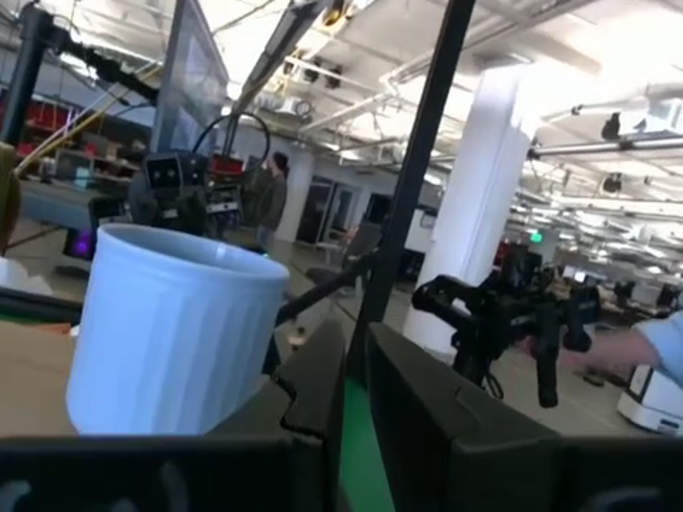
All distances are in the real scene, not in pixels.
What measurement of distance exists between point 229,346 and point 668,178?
5610 mm

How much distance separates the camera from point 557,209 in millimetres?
5003

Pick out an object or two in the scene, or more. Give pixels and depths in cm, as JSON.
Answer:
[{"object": "pale mug", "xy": [175, 334], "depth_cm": 18.9}]

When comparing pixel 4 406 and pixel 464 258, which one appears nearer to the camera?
pixel 4 406

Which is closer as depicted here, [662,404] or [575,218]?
[662,404]

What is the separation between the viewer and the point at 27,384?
0.773 ft

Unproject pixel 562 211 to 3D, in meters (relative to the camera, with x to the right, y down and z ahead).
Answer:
(2.318, -0.470, 4.979)

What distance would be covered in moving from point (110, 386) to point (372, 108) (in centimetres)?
491.2

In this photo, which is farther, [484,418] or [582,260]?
[582,260]

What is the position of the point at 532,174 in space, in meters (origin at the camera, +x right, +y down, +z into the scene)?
(2.057, -0.883, 5.103)

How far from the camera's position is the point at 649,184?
4.731 meters

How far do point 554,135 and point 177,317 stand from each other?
5327 mm

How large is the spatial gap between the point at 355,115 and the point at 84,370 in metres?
4.865

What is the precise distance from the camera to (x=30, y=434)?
19.5cm

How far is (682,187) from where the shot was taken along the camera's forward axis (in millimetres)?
4640

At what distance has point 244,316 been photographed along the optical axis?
204 mm

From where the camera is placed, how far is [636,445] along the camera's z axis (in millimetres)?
36

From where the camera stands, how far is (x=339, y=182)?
4.757 m
